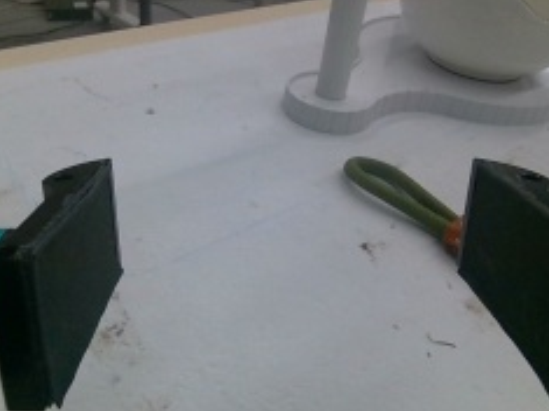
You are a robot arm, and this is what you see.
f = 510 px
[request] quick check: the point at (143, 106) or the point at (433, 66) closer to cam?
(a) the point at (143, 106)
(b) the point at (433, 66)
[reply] a
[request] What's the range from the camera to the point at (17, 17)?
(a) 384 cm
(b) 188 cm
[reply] b
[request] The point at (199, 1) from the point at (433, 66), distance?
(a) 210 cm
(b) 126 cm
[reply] a
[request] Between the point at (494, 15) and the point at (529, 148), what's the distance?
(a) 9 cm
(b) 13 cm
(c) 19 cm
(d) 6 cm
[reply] a
